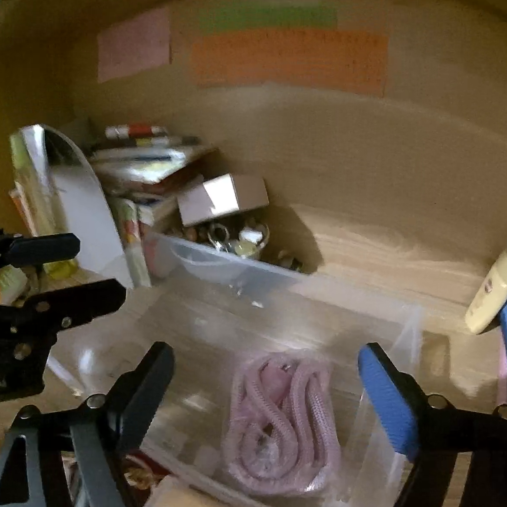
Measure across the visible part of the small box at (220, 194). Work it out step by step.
Actual size: about 3.7 cm
Opposite edges: (216, 177), (226, 215)
Size in pixels = sqrt((226 - 216)^2 + (215 - 177)^2) = 39 px
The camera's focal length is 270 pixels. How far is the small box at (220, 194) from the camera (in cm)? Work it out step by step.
Distance from the camera = focal length * actual size / size in pixels = 270 * 3.7 / 39 = 25.6 cm
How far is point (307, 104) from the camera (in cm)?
22.1
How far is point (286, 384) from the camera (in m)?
0.185
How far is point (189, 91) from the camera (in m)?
0.249
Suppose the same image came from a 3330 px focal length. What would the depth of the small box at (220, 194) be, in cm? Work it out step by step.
Distance from the camera = focal length * actual size / size in pixels = 3330 * 3.7 / 39 = 315.9 cm
